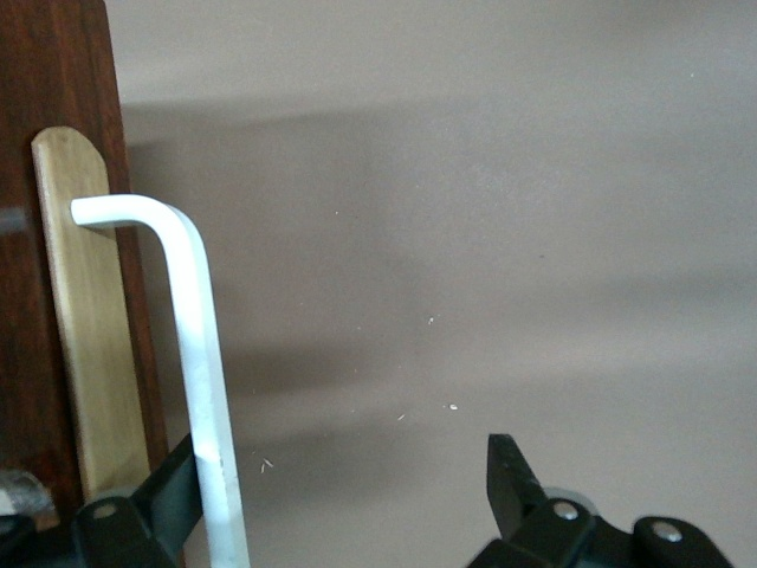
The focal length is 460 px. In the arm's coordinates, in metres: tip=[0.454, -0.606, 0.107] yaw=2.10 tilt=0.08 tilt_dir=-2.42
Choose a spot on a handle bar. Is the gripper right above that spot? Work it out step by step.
Handle bar: at (194, 354)
Spot straight below the gripper: (368, 387)
Error right in the picture ≈ -0.038 m
Error up in the picture ≈ 0.046 m
Picture right, in the arm's axes = (cos(yaw), sin(yaw)) = (cos(2.10), sin(2.10)) = (-0.505, 0.863)
Picture up, in the arm's axes = (-sin(yaw), cos(yaw)) = (-0.863, -0.505)
Move = error right × picture right + error up × picture up = -0.038 × (-0.505, 0.863) + 0.046 × (-0.863, -0.505) = (-0.021, -0.056) m
New position = tip + move = (0.454, -0.606) + (-0.021, -0.056) = (0.433, -0.662) m
Length of the move = √((-0.021)² + (-0.056)²) = 0.060 m
Lined up (within 0.02 m)? 0.060 ≥ 0.02, so no
